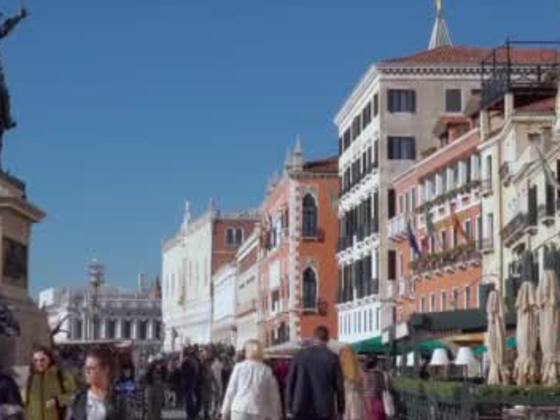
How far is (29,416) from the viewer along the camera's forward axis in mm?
12571

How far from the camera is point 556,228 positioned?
44.8 meters

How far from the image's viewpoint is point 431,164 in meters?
63.6

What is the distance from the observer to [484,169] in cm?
5506

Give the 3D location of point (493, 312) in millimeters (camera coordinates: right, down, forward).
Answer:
(3859, 1852, 26867)

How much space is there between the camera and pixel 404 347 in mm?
38348

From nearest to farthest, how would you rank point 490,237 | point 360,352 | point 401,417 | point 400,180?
point 401,417 < point 360,352 < point 490,237 < point 400,180

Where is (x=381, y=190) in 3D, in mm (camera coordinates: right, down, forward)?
(4985, -981, 73366)

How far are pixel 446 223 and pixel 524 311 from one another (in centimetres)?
3612

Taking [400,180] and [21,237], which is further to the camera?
[400,180]

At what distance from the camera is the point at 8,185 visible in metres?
24.1

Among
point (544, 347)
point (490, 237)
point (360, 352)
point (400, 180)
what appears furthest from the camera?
point (400, 180)

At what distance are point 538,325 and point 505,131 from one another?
91.2ft

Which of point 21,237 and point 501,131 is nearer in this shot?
point 21,237

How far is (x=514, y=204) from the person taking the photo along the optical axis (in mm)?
51256

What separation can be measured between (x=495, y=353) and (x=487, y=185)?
94.5ft

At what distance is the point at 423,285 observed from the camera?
215 feet

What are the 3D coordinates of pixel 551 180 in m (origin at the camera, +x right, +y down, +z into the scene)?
(7.98, -0.87, 43.91)

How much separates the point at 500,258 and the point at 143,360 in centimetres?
2093

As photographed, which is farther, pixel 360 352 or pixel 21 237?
pixel 360 352

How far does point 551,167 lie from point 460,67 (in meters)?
26.3

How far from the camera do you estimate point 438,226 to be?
62404 mm

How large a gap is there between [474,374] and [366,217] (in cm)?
3648
